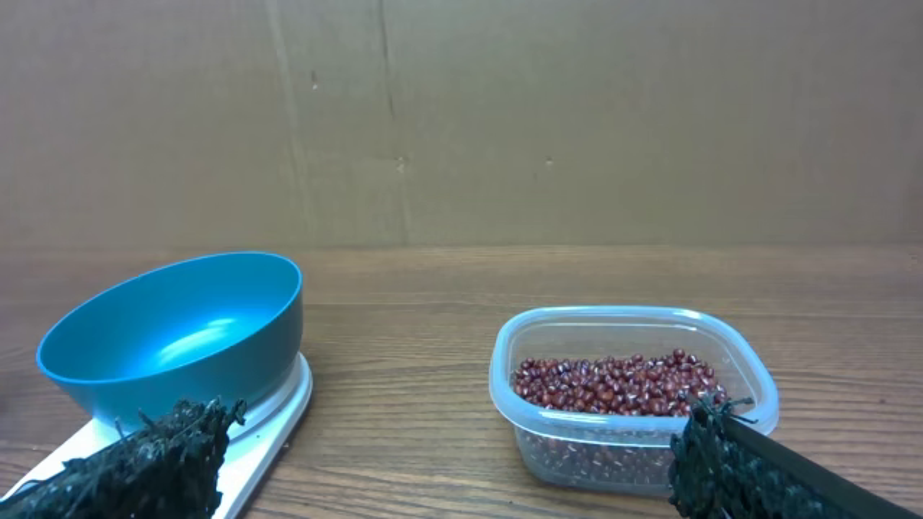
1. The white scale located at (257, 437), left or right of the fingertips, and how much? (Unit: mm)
139 mm to the left
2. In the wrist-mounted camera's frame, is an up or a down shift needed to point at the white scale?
down
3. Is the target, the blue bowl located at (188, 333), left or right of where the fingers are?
left
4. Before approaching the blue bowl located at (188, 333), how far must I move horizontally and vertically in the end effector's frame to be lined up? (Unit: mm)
232 mm to the left, 154 mm down
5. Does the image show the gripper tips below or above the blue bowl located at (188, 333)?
below
